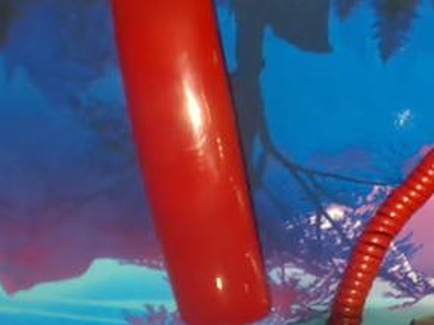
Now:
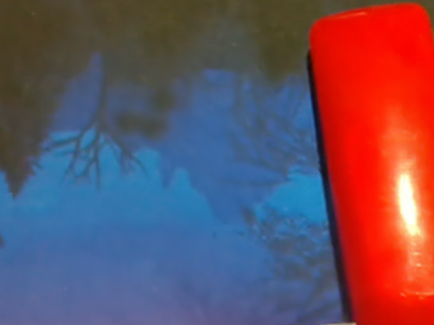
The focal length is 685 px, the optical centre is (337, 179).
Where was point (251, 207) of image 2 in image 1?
[77, 96]
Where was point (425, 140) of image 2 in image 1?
[190, 35]
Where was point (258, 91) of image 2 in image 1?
[80, 4]
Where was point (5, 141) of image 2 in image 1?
out of view
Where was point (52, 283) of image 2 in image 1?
out of view
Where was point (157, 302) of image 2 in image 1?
[7, 172]
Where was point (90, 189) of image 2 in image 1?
out of view
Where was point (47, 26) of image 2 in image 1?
out of view
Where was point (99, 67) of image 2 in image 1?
out of view
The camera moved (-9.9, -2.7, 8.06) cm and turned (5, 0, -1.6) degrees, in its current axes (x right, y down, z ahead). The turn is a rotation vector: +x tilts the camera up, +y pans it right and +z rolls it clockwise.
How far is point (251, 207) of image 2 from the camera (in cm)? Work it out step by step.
In image 1: (77, 96)
Lens distortion: small
Corrected for the turn = (77, 96) rotated by (-5, 0, 1.6) degrees = (80, 149)
Shift in x = 80 - 251 = -171 px
Pixels from centre = 80 - 337 = -257 px
Depth = (focal length * move right - pixels from centre * move ahead) / shift = (685 * (-9.9) - (-257) * 8.06) / (-171) = (-6781.5 - (-2071.42)) / (-171) = -4710.08 / (-171) = 27.5 cm
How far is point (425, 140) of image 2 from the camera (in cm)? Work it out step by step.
In image 1: (190, 35)
Lens distortion: small
Corrected for the turn = (190, 35) rotated by (-5, 0, 1.6) degrees = (195, 92)
Shift in x = 195 - 425 = -230 px
Pixels from centre = 195 - 337 = -142 px
Depth = (focal length * move right - pixels from centre * move ahead) / shift = (685 * (-9.9) - (-142) * 8.06) / (-230) = (-6781.5 - (-1144.52)) / (-230) = -5636.98 / (-230) = 24.5 cm
